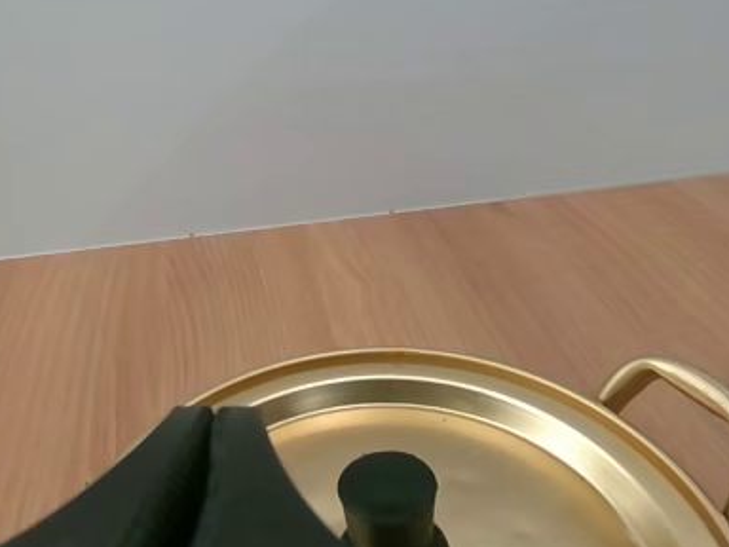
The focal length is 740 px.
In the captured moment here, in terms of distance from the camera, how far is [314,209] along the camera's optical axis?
19.69 inches

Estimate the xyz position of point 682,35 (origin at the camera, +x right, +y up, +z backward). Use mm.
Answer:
(205, 155, -492)

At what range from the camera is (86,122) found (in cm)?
43.6

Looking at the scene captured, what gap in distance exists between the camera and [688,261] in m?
0.449

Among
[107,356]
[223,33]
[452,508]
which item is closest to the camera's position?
[452,508]

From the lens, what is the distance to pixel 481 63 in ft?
1.551

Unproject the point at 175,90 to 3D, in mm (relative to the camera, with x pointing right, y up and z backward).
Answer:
(-115, 112, -438)

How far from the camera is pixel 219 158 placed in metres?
0.467

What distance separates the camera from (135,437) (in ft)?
1.073

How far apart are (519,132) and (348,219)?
0.128 meters

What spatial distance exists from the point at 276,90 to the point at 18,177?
0.563 feet

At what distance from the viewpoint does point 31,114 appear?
1.398ft

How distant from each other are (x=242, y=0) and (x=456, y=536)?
0.328 m

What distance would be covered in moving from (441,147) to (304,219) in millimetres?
103

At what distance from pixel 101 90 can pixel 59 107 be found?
2.8cm

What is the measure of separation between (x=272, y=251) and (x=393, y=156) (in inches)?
4.06

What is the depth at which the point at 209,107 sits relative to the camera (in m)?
0.448

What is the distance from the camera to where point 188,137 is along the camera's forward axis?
17.94 inches

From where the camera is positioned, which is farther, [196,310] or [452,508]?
[196,310]

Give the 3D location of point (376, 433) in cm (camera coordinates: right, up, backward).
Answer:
(0.3, -5.1, -23.8)

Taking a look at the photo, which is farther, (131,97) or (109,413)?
(131,97)

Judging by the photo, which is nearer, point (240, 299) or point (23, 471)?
point (23, 471)

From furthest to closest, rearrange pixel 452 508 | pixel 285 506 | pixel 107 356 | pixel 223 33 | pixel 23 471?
pixel 223 33, pixel 107 356, pixel 23 471, pixel 452 508, pixel 285 506
